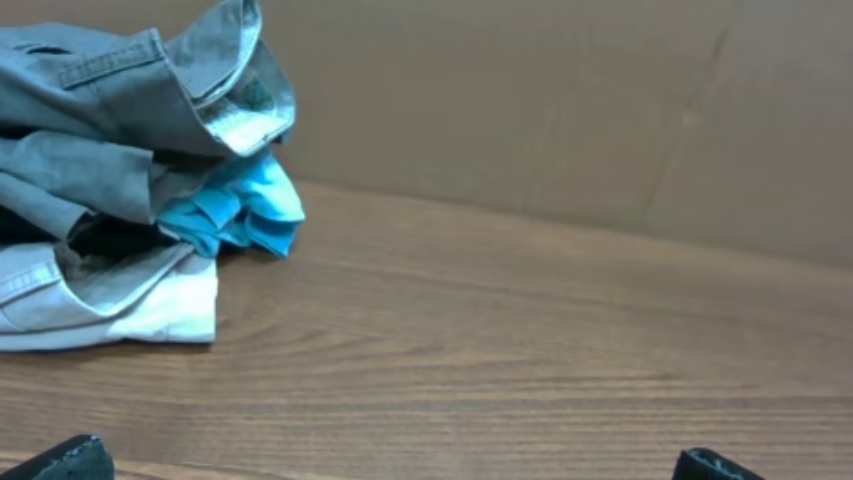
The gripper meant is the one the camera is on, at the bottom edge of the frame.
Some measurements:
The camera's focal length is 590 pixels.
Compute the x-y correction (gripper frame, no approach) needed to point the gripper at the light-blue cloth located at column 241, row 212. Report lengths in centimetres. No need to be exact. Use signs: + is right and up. -12, -9
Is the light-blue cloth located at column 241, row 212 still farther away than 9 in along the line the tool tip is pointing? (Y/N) Y
